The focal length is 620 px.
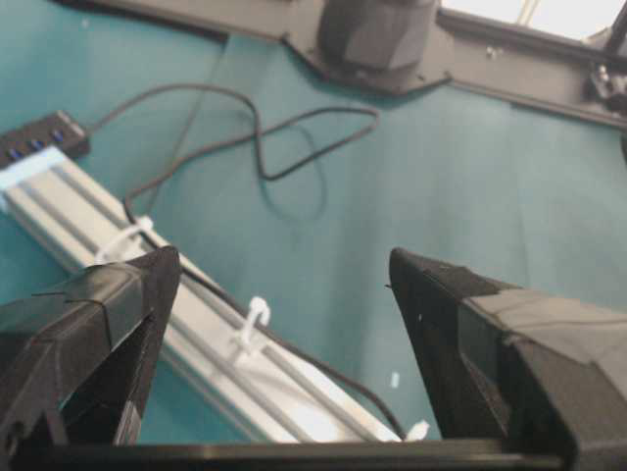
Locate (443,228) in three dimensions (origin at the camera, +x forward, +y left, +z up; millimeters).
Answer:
(570, -129, 3)

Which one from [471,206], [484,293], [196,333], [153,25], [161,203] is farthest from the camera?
[153,25]

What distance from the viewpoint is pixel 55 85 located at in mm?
594

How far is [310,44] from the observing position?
653 mm

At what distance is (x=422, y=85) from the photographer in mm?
650

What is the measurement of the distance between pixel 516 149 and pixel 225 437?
438 millimetres

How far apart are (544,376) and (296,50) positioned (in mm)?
606

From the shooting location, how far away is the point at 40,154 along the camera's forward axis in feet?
1.613

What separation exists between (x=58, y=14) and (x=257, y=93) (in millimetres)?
240

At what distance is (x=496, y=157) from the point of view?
64.6 cm

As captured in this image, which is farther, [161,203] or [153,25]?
[153,25]

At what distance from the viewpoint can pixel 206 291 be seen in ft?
1.460

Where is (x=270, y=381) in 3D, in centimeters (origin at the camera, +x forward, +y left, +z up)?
(40.7, 2.0, -9.8)

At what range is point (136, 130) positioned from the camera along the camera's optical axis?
0.572 metres

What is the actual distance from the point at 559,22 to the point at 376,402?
0.821m

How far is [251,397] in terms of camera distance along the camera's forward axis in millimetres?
397

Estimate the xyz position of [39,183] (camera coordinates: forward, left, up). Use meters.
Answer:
(0.474, 0.199, 0.036)

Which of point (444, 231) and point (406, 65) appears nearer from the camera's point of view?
point (444, 231)

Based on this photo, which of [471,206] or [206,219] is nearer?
[206,219]

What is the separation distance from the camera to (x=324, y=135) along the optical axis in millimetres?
618

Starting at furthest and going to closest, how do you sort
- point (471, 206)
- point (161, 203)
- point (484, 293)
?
point (471, 206) > point (161, 203) > point (484, 293)

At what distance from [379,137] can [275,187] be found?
0.442 ft

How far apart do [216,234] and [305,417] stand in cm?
18.3
